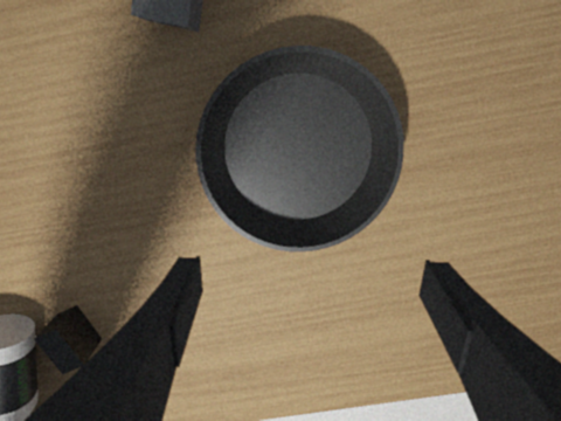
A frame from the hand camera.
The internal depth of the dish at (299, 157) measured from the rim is 25 mm.
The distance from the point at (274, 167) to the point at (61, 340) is 218 mm.
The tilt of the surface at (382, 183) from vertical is 26 deg.
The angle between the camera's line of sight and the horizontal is 70 deg.
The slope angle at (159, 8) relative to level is 0 deg.
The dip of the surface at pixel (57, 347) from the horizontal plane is 0 deg.
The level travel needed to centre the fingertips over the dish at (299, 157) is 7 mm.
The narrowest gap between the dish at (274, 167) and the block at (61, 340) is 163 mm.
